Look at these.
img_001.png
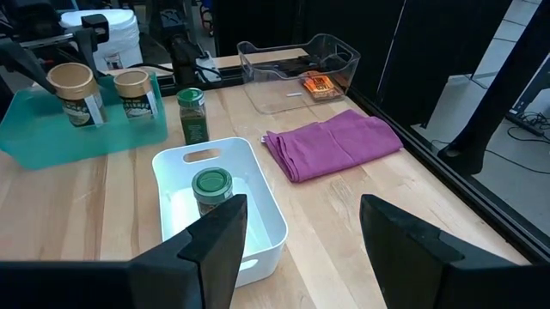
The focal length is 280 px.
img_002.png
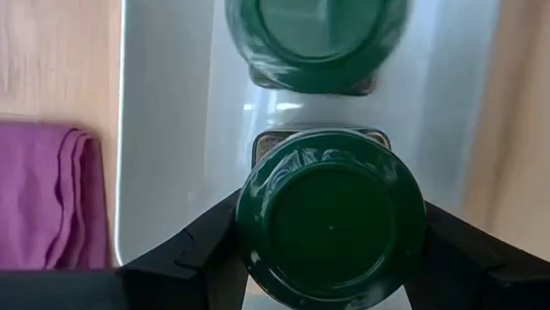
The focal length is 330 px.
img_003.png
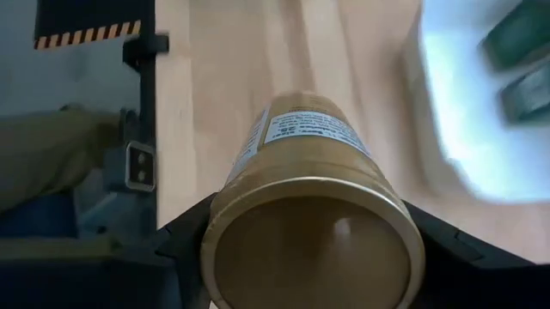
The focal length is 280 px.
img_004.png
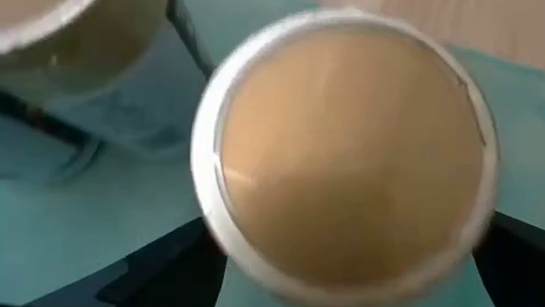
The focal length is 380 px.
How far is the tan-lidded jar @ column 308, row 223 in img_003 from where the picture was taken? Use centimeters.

7.0 centimetres.

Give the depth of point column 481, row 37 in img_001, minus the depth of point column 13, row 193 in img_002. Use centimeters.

218.6 centimetres.

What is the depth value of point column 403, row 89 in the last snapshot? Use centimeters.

7.8 centimetres.

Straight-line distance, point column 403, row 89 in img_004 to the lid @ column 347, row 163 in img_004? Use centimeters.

2.0 centimetres.

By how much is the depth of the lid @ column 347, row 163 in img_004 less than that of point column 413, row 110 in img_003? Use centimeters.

21.1 centimetres.

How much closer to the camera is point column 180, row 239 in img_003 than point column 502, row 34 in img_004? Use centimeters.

12.9 centimetres.

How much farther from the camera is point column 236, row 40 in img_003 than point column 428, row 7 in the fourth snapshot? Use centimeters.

12.8 centimetres.

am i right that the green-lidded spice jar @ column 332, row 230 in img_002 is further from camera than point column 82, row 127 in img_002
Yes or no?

No.

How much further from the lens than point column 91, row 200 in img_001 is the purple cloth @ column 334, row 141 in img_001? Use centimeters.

10.6 centimetres.

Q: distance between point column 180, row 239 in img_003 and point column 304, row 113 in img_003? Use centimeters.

6.3 centimetres.

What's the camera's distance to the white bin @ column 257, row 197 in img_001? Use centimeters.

40.8 centimetres.

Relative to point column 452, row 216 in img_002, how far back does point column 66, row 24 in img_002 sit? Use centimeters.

12.7 centimetres.

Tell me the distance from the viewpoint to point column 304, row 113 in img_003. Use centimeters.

10.7 centimetres.

